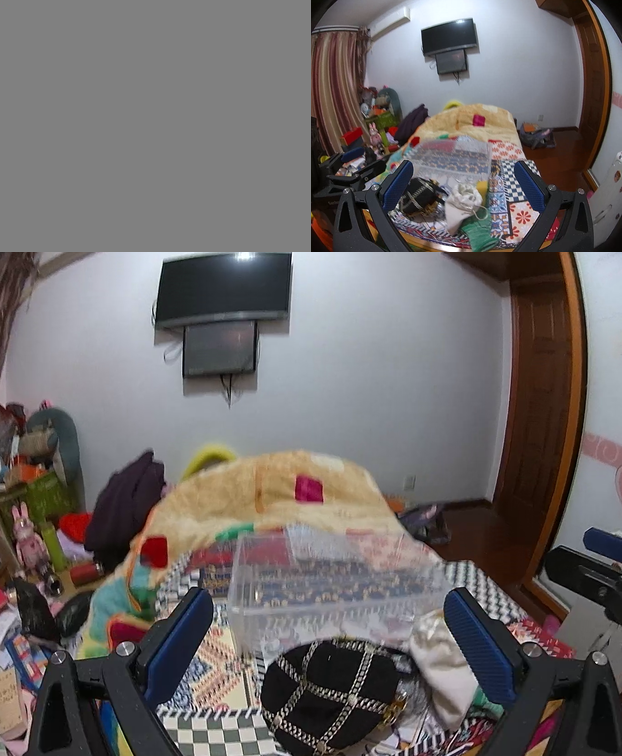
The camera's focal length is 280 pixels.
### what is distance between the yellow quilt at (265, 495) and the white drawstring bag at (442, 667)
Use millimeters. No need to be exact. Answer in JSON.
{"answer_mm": 651}

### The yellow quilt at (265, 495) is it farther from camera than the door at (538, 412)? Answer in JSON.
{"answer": false}

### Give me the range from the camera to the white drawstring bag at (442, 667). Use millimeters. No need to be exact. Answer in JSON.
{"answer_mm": 199}

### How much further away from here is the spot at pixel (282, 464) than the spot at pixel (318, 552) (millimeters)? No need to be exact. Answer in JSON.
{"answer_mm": 374}

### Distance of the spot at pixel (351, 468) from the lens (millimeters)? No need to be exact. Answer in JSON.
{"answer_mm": 950}

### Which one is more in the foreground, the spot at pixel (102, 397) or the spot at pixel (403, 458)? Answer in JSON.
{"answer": "spot at pixel (102, 397)"}

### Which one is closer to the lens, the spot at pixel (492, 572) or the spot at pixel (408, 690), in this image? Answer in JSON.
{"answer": "spot at pixel (408, 690)"}

